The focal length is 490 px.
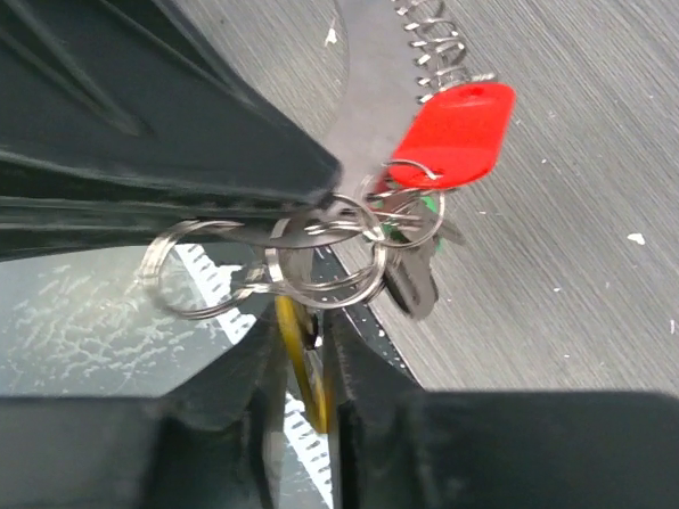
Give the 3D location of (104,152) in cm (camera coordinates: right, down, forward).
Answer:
(-4.0, -1.7, 8.1)

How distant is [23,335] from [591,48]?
0.605 m

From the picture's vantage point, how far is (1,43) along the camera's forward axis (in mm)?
87

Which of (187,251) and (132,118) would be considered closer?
(132,118)

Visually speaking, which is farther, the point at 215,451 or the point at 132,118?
the point at 132,118

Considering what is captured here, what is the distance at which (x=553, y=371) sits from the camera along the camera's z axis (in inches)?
14.73

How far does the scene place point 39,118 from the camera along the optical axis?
8.1cm

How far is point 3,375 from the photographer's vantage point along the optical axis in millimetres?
538

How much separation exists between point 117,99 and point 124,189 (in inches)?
0.67

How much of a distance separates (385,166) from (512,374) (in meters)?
0.316

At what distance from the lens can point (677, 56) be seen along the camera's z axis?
34.2 centimetres

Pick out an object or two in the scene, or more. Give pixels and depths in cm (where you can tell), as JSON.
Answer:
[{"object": "rings", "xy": [327, 245]}, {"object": "yellow-headed key", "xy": [303, 358]}, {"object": "red tag", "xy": [453, 136], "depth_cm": 11.4}]

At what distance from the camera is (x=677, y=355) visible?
350 mm

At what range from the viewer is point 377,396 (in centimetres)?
8.0

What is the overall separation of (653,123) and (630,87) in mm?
30

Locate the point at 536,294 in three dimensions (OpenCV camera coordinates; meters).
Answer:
(0.146, 0.030, 0.375)

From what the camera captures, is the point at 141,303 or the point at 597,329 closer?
the point at 597,329

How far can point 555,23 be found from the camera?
36.2cm
